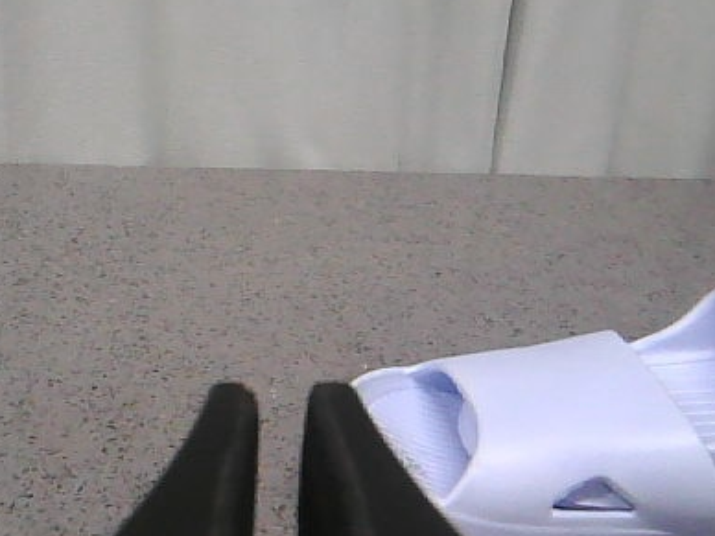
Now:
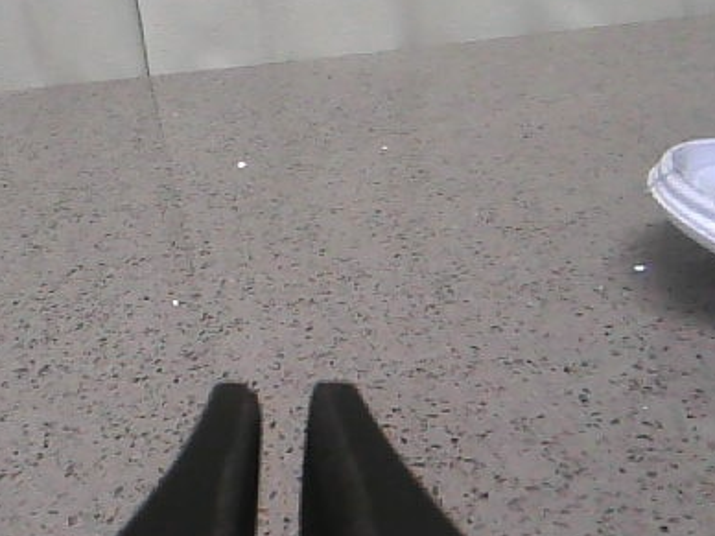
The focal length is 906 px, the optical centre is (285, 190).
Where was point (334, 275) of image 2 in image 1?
[39, 472]
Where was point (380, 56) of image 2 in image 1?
[125, 172]
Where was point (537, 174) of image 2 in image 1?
[246, 354]
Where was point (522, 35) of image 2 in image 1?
[259, 169]
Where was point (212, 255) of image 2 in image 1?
out of view
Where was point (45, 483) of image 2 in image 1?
out of view
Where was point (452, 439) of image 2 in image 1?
out of view
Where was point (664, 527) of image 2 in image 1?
out of view
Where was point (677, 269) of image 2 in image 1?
hidden
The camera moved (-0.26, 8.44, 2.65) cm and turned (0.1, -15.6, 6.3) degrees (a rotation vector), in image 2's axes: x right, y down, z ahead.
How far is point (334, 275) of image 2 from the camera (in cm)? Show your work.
Same point in image 1: (39, 472)
Lens distortion: small
Corrected for the turn = (39, 472) rotated by (-0.1, 15.6, -6.3) degrees = (322, 476)
Shift in y = 476 − 275 = 201 px
Pixels from centre = 476 − 190 = 286 px
Depth = (focal length × move down − pixels from centre × move ahead) / shift = (906 × 8.44 − 286 × 2.65) / 201 = (7646.64 − 757.9) / 201 = 6888.74 / 201 = 34.3 cm
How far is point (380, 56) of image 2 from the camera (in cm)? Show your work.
Same point in image 1: (125, 172)
Lens distortion: small
Corrected for the turn = (125, 172) rotated by (-0.1, 15.6, -6.3) degrees = (372, 178)
Shift in y = 178 − 56 = 122 px
Pixels from centre = 178 − 190 = -12 px
Depth = (focal length × move down − pixels from centre × move ahead) / shift = (906 × 8.44 − (-12) × 2.65) / 122 = (7646.64 − (-31.8)) / 122 = 7678.44 / 122 = 62.9 cm
